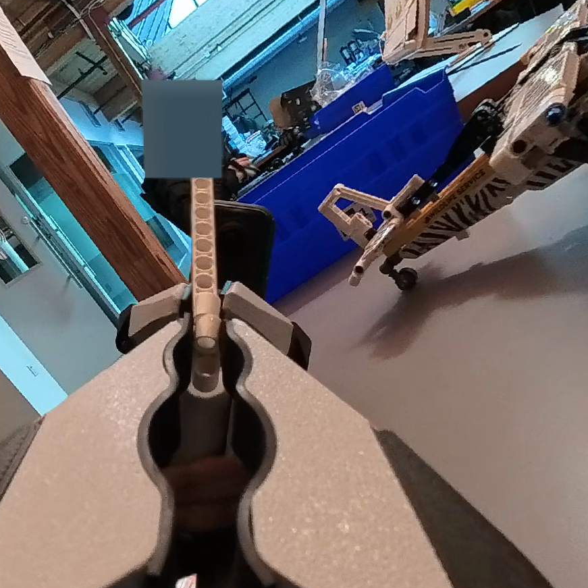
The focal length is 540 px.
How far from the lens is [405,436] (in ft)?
0.87

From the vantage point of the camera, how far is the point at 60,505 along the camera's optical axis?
0.232 feet

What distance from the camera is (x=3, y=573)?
2.35 inches

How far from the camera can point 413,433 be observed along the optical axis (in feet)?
0.86

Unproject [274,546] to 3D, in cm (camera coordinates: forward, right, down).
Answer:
(6.9, -0.3, 3.5)

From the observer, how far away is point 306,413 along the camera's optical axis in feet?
0.32

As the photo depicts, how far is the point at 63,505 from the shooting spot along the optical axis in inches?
2.79

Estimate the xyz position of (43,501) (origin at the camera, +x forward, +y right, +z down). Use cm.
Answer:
(7.1, -3.7, 3.1)

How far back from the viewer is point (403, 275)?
422mm

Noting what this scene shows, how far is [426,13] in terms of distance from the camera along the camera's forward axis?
125.5 centimetres

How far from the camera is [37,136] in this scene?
1909mm

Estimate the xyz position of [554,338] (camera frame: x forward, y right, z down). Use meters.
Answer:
(0.275, 0.117, 0.026)
